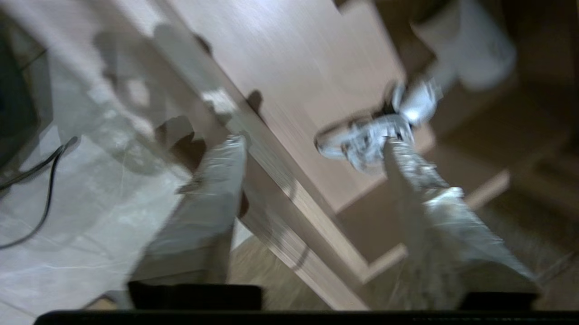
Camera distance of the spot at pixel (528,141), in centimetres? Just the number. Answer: 36.2
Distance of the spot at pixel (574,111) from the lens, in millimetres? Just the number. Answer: 349
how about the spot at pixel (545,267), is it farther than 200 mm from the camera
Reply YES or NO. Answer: YES
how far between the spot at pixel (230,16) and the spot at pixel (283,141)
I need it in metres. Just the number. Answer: 0.153
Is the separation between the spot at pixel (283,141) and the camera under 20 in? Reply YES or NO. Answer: YES
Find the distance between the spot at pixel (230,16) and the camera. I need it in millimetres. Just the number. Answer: 309
